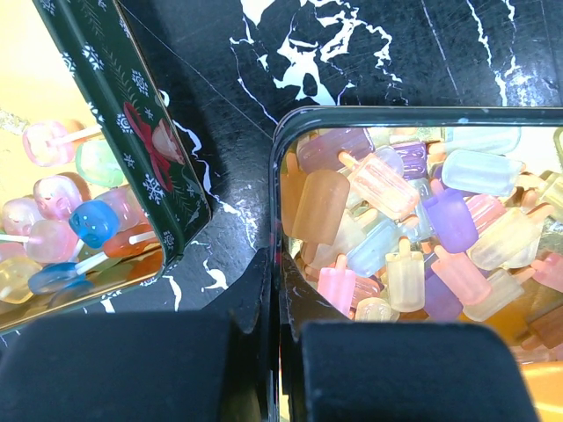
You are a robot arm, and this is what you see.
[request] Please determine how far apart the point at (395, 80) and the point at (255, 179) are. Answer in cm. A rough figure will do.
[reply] 8
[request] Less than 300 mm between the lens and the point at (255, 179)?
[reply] yes
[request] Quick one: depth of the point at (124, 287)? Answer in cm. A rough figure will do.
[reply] 13
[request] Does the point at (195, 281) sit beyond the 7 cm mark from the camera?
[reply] yes
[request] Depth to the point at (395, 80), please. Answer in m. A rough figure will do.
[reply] 0.15
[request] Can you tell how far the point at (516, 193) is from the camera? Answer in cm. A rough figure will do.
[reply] 14
